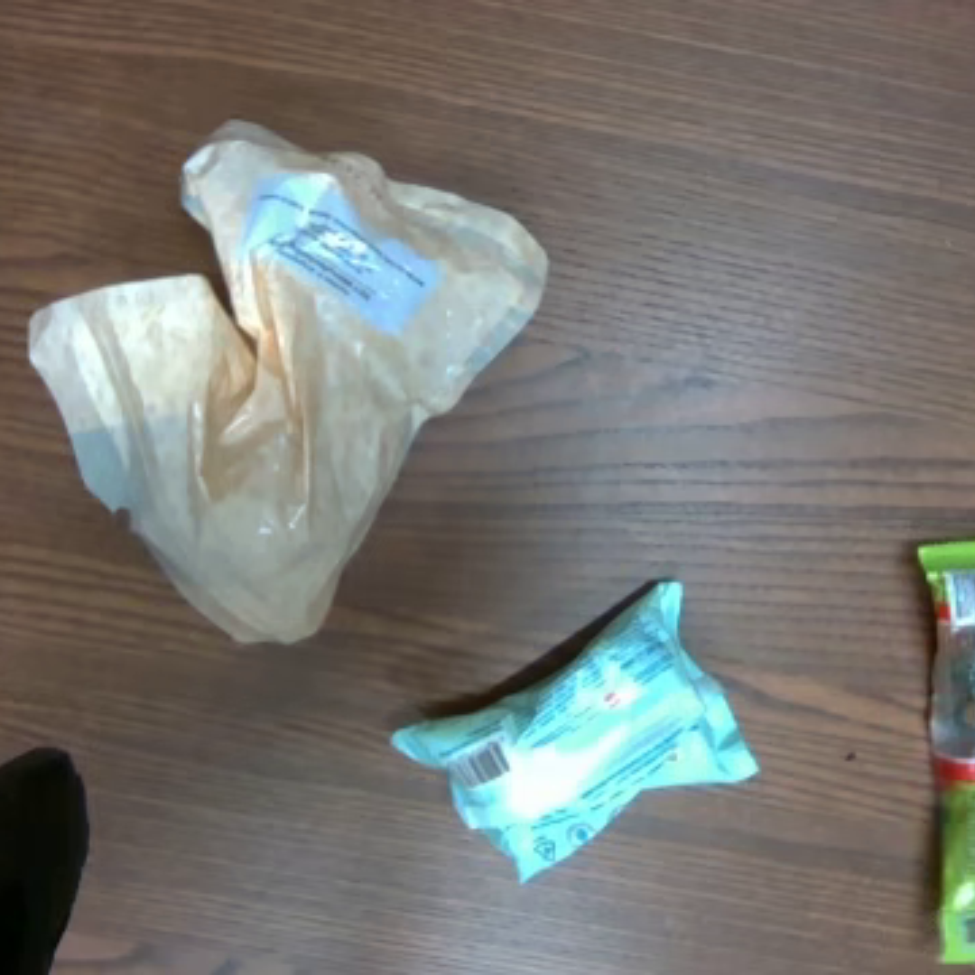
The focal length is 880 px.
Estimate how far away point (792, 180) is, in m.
0.371
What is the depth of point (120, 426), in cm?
30.3
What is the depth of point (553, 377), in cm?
37.1
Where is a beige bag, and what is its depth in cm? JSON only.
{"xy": [242, 423], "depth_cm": 30.6}
